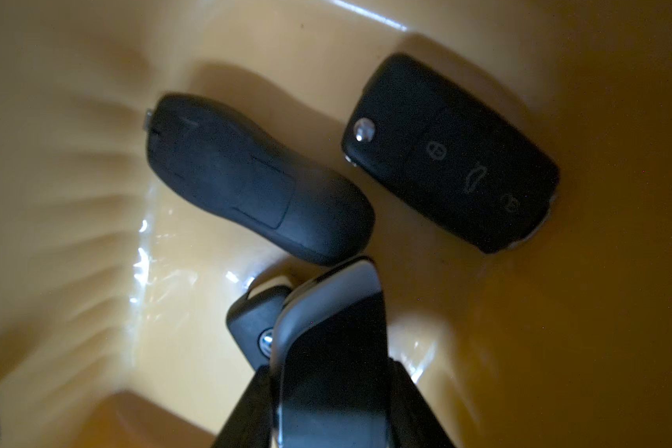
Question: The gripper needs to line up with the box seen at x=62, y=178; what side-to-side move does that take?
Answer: left 0.074 metres

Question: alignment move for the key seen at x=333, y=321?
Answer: right 0.003 metres, then up 0.032 metres

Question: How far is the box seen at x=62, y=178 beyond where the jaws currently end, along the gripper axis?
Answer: ~0.010 metres

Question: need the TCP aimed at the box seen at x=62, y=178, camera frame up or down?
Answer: up

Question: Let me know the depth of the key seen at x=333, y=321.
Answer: ~0.075 metres

